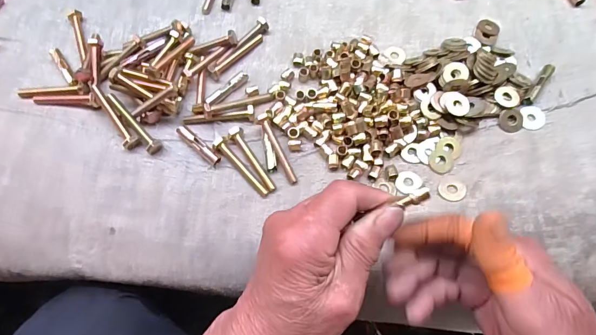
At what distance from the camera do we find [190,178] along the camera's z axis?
31.4cm

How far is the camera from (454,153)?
1.068ft

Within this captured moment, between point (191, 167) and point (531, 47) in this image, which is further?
point (531, 47)

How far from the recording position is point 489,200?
12.13 inches

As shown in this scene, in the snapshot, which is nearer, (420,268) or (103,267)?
(420,268)

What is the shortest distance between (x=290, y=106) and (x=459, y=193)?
0.162 metres

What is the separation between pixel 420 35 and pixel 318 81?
0.119 metres

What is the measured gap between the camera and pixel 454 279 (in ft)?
0.862

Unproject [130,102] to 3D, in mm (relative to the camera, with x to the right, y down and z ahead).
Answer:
(-151, -58, 328)

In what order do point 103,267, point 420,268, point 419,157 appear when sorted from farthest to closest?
point 419,157 → point 103,267 → point 420,268

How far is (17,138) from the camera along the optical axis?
1.035 ft

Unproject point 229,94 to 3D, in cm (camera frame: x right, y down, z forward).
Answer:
(-6.5, -6.9, 34.3)

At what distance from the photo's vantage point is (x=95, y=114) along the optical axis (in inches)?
12.96

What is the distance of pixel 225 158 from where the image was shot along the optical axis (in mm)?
322

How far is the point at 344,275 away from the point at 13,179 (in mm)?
283

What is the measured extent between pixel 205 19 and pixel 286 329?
309 mm

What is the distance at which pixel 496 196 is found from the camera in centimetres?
30.9

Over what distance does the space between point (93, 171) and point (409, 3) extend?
34.6cm

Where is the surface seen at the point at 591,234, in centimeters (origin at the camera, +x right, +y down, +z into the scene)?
(22.6, 5.1, 29.5)

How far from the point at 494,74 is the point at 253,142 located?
22.4 centimetres

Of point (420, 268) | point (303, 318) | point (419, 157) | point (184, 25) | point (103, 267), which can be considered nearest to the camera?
point (303, 318)

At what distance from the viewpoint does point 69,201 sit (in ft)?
0.968
